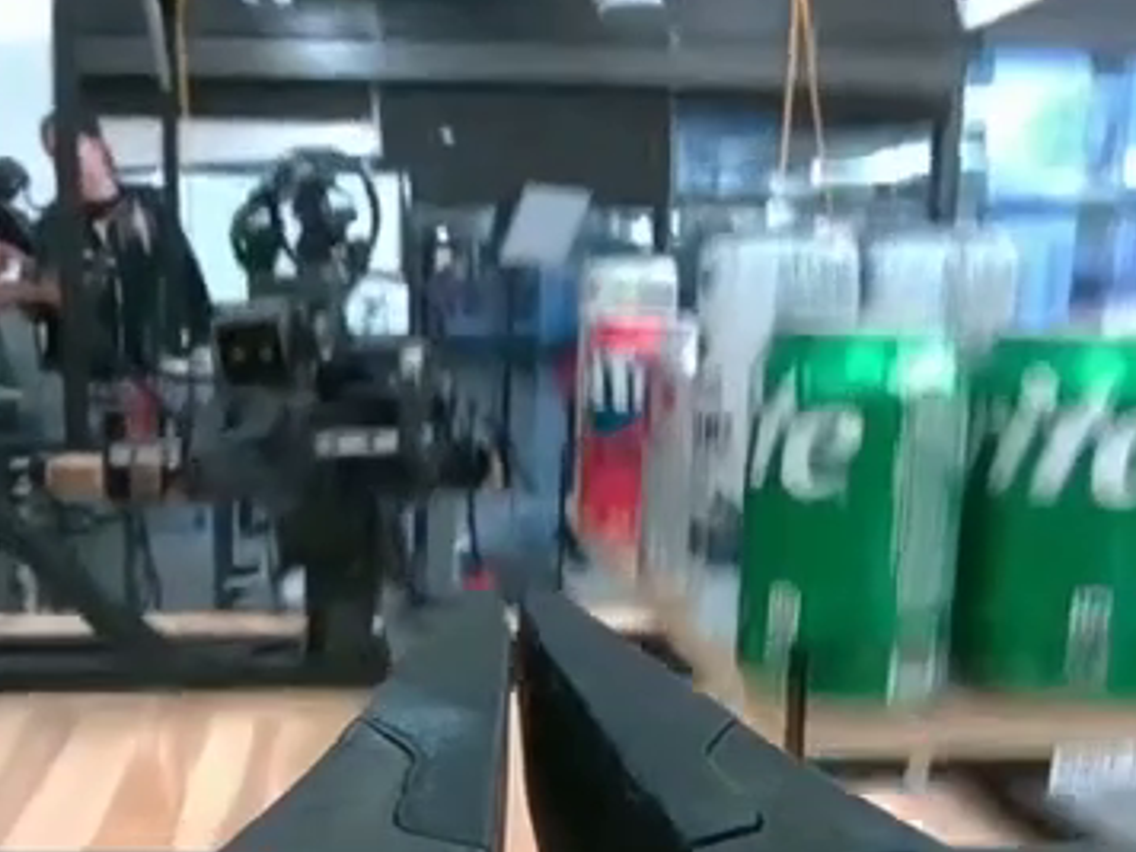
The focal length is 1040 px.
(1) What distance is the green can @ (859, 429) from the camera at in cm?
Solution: approx. 29.9 centimetres
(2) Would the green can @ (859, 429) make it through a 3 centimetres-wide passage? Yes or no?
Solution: no
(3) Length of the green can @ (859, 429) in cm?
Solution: approx. 10.9 centimetres
